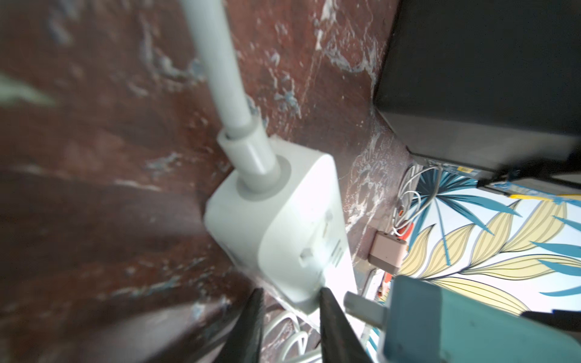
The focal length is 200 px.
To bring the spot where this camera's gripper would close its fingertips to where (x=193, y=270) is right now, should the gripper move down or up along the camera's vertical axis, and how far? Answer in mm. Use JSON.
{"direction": "up", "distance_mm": 23}

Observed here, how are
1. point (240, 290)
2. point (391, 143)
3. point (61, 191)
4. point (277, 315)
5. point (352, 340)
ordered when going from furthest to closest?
point (391, 143) > point (277, 315) > point (240, 290) > point (352, 340) > point (61, 191)

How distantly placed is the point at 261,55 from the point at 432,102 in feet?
0.360

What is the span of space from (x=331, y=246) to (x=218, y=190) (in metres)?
0.050

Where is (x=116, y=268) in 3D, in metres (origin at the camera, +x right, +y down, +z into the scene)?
(-0.042, 0.020, 0.049)

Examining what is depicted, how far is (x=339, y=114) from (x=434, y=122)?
68 millimetres

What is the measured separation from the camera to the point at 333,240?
0.085m

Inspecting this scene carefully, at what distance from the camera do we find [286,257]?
6.2cm

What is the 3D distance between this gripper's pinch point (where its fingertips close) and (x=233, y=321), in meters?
0.027

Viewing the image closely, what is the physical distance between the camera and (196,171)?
5.8cm

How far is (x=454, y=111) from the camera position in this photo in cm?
11.5

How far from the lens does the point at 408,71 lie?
0.424ft

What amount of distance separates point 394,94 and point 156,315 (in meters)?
0.160

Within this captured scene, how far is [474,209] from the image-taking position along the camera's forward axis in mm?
578

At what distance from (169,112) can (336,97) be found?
0.271 ft

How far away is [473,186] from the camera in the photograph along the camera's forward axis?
1.905 ft

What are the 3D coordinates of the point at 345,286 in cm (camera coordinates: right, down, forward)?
(3.3, 5.8, 11.9)

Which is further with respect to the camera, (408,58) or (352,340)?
(408,58)

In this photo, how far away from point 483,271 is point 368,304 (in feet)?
2.380

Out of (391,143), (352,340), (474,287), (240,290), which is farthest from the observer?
(474,287)

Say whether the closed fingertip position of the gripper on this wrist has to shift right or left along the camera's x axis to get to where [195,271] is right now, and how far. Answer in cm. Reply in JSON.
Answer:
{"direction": "left", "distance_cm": 3.1}

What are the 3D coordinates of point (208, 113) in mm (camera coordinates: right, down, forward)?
(-23, -17, 56)

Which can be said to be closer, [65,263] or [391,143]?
[65,263]

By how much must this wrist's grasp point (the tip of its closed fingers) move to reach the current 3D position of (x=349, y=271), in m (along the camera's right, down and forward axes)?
(0.036, 0.000, 0.026)

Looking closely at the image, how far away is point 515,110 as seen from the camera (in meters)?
0.099

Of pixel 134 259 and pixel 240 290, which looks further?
pixel 240 290

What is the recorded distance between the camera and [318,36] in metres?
0.083
